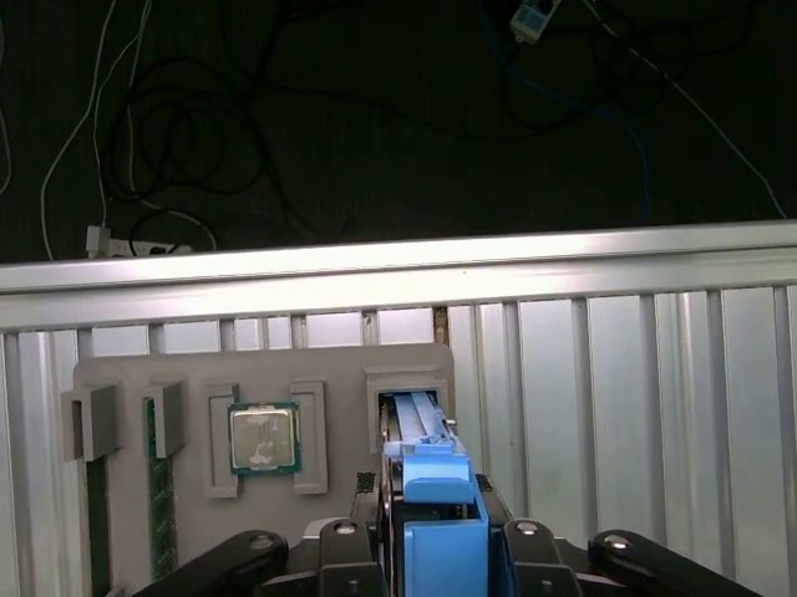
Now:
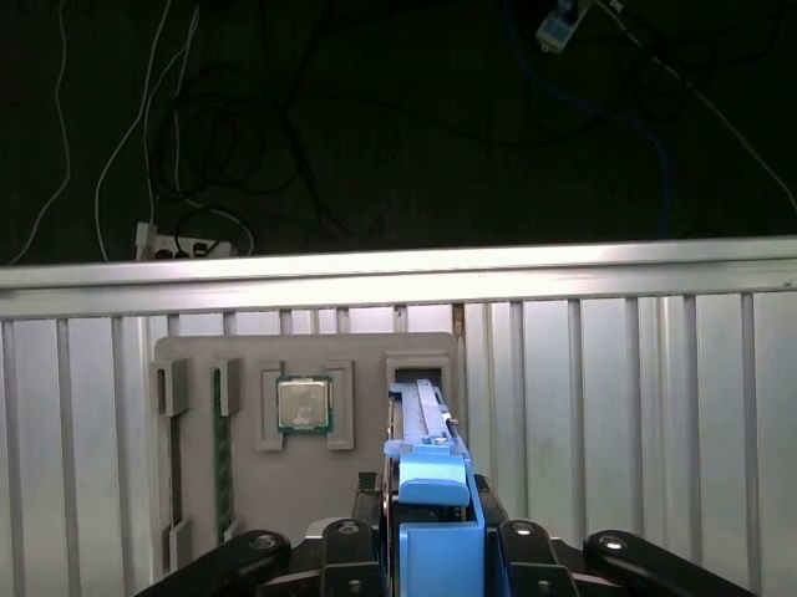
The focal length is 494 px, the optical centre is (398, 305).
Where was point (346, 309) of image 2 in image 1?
[303, 316]
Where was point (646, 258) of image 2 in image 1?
[663, 246]
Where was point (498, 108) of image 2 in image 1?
[473, 101]
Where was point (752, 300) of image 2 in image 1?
[786, 293]
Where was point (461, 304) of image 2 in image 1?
[444, 307]
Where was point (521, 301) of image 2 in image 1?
[515, 302]
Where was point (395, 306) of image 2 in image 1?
[363, 311]
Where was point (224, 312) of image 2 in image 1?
[151, 324]
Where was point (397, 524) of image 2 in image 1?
on the gripper
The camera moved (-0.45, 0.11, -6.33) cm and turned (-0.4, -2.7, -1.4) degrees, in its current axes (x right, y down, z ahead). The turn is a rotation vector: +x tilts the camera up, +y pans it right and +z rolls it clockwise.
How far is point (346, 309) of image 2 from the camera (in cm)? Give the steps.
In image 1: (303, 316)
Lens distortion: small
Corrected for the turn = (303, 316) rotated by (0.4, 2.7, 1.4) degrees = (327, 310)
Shift in x = 327 - 346 = -19 px
Pixels from centre = 327 - 398 = -71 px
Depth = (focal length * move right - pixels from centre * move ahead) / shift = (494 * (-0.45) - (-71) * (-6.33)) / (-19) = (-222.3 - 449.43) / (-19) = -671.73 / (-19) = 35.4 cm
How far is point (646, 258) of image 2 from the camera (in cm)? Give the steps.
In image 1: (663, 246)
Lens distortion: small
Corrected for the turn = (663, 246) rotated by (0.4, 2.7, 1.4) degrees = (695, 248)
Shift in x = 695 - 646 = 49 px
Pixels from centre = 695 - 398 = 297 px
Depth = (focal length * move right - pixels from centre * move ahead) / shift = (494 * (-0.45) - 297 * (-6.33)) / 49 = (-222.3 - (-1880.01)) / 49 = 1657.71 / 49 = 33.8 cm
